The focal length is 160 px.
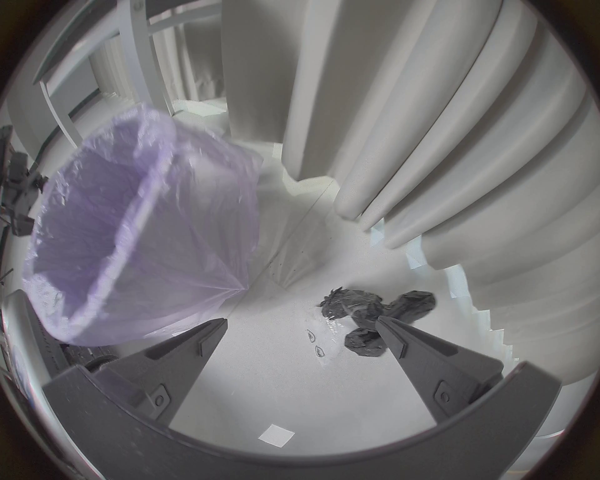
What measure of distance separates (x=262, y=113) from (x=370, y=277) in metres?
0.46

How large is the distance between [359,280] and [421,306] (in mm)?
177

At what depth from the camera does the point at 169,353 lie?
0.04 meters

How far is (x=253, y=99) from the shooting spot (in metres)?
0.29

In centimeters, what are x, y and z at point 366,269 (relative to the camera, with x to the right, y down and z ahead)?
(14.7, 6.3, 34.1)

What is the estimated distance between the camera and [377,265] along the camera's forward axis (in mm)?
348

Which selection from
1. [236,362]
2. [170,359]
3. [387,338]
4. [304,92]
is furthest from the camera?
[236,362]

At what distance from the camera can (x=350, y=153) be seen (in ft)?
0.97

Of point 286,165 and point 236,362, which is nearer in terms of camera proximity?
point 236,362

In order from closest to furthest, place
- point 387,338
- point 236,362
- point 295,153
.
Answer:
1. point 387,338
2. point 236,362
3. point 295,153

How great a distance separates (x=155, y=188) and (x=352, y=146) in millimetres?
322

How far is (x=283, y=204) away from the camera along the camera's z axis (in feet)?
1.21

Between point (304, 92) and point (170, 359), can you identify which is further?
point (304, 92)

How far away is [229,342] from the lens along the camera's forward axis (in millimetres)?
248

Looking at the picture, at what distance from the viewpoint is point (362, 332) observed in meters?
0.17

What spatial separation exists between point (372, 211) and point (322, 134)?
0.555ft

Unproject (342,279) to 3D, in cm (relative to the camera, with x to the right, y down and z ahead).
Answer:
(8.9, 8.0, 32.5)

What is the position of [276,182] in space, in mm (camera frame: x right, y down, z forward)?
(-59, -144, 387)

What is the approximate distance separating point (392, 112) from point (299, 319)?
1.157ft

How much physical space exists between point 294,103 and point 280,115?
0.12 meters

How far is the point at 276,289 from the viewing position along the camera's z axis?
0.981ft

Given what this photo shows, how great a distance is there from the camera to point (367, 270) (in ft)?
1.12

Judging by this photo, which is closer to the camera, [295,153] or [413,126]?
[413,126]
